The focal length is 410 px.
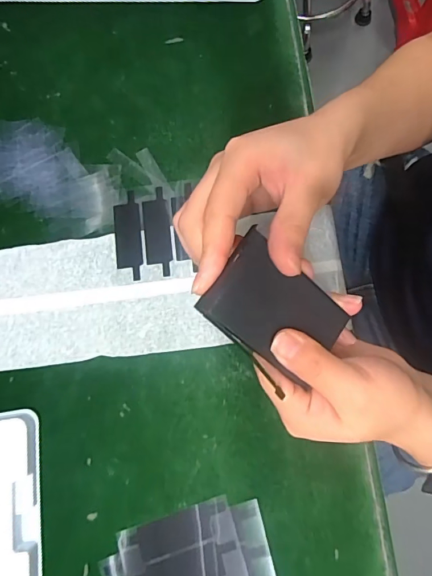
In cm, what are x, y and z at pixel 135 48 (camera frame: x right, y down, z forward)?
(-6.8, -20.4, 32.5)

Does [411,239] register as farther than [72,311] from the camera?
Yes

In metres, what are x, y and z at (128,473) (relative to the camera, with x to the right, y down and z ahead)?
(-0.056, 0.120, 0.308)

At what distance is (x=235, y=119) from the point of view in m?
0.314

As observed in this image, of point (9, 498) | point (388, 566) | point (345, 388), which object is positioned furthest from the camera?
point (9, 498)

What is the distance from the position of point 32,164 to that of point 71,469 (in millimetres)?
226

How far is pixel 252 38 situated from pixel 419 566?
138.7 cm

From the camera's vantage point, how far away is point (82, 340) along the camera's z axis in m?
0.318

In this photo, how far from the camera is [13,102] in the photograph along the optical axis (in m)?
0.336

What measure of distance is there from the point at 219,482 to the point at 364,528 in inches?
3.85

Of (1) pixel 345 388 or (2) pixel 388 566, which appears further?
(2) pixel 388 566

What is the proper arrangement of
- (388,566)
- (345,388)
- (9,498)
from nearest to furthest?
(345,388) → (388,566) → (9,498)

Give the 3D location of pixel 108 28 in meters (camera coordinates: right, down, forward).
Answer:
(-0.093, -0.228, 0.333)

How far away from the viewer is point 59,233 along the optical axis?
32.5 cm

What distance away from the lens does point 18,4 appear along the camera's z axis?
1.126ft

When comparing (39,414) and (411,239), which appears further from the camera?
(411,239)

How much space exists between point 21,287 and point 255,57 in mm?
260

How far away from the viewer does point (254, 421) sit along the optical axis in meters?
0.298

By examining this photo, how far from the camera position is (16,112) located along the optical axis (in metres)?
0.335

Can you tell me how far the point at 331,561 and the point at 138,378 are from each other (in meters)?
0.171

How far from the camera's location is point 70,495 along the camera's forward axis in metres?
0.312

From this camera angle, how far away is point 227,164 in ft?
0.664

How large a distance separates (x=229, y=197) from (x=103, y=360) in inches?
6.67
